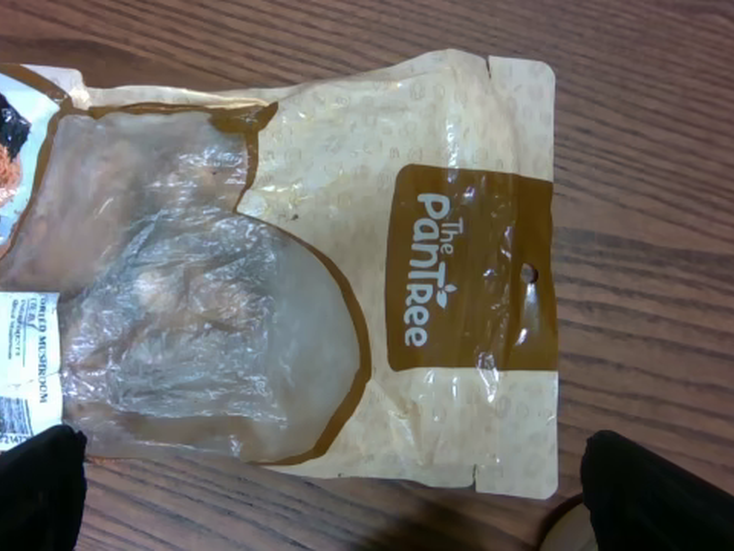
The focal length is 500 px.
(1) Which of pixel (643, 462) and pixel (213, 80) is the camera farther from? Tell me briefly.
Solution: Pixel (213, 80) is farther.
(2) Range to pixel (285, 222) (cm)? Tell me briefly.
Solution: Roughly 15.1 centimetres from the viewpoint.
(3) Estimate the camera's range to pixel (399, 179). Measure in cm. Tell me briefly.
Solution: Roughly 16.2 centimetres.
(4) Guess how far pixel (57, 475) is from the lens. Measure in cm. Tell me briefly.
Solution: Roughly 8.4 centimetres from the viewpoint.
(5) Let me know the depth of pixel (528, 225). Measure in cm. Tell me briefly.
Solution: Roughly 17.4 centimetres.
